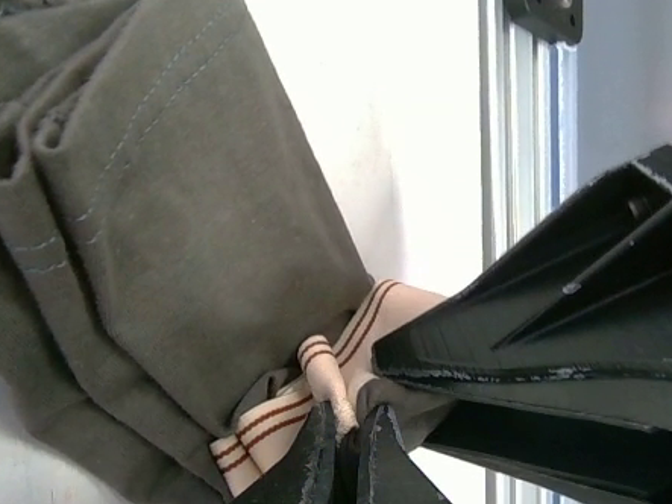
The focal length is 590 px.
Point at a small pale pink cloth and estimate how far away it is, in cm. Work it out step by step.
Pixel: (336, 369)
Edge pixels: (232, 491), (415, 289)
Apparent size = √((415 - 232)² + (491 - 289)²) = 273 px
Physical size ≈ 7.0 cm
Depth = focal length · physical size / apparent size = 590 · 7.0 / 273 = 15.1 cm
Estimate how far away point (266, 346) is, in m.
0.146
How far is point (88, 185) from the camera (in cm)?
8.9
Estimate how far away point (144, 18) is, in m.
0.101
